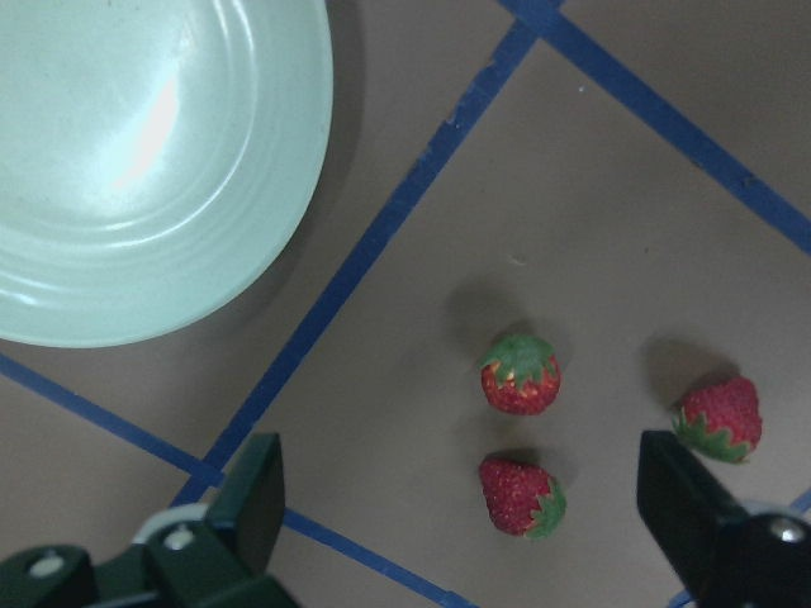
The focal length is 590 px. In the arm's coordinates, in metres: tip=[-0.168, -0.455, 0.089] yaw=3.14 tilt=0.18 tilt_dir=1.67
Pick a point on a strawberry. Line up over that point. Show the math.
Strawberry: at (719, 423)
Spot straight below the gripper: (443, 313)
Error right in the image ≈ 0.108 m
Error up in the image ≈ -0.040 m
Image right, in the arm's axes = (cos(yaw), sin(yaw)) = (cos(3.14), sin(3.14)) = (-1.000, 0.002)
Image up, in the arm's axes = (-sin(yaw), cos(yaw)) = (-0.002, -1.000)
Move = error right * image right + error up * image up = 0.108 * (-1.000, 0.002) + (-0.040) * (-0.002, -1.000) = (-0.108, 0.040) m
Target = tip + move = (-0.168, -0.455) + (-0.108, 0.040) = (-0.276, -0.415) m
Distance to move = sqrt((-0.108)^2 + 0.040^2) = 0.115 m
Lined up before the move (within 0.02 m)? 0.115 >= 0.02, so no
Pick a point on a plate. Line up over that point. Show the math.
Plate: at (165, 126)
Spot straight below the gripper: (443, 313)
Error right in the image ≈ -0.098 m
Error up in the image ≈ 0.077 m
Image right, in the arm's axes = (cos(yaw), sin(yaw)) = (cos(3.14), sin(3.14)) = (-1.000, 0.002)
Image up, in the arm's axes = (-sin(yaw), cos(yaw)) = (-0.002, -1.000)
Move = error right * image right + error up * image up = -0.098 * (-1.000, 0.002) + 0.077 * (-0.002, -1.000) = (0.098, -0.077) m
Target = tip + move = (-0.168, -0.455) + (0.098, -0.077) = (-0.070, -0.532) m
Distance to move = sqrt(0.098^2 + (-0.077)^2) = 0.125 m
Lined up before the move (within 0.02 m)? 0.125 >= 0.02, so no
